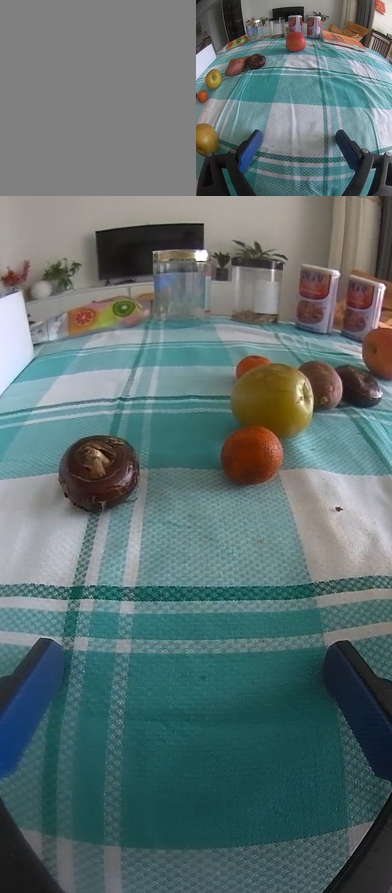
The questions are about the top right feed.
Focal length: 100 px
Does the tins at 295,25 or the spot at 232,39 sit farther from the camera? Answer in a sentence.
Of the two, the tins at 295,25 and the spot at 232,39, the farther is the spot at 232,39.
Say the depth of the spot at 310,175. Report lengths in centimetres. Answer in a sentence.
The spot at 310,175 sits 7.7 cm from the camera.
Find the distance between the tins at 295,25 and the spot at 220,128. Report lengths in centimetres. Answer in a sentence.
distance from the tins at 295,25 to the spot at 220,128 is roughly 45.7 cm
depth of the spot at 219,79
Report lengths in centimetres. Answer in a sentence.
By my estimate, the spot at 219,79 is 17.4 cm from the camera.
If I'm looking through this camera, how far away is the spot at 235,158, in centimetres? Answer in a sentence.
In camera coordinates, the spot at 235,158 has a depth of 5.5 cm.
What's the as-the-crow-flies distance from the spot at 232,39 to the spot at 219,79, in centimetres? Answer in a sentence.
The actual distance between the spot at 232,39 and the spot at 219,79 is close to 361.1 cm.
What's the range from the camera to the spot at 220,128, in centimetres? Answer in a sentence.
From the lens, the spot at 220,128 is about 11.5 cm away.
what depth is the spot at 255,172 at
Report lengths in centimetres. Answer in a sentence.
Seen from the camera, the spot at 255,172 lies at a depth of 7.8 cm.
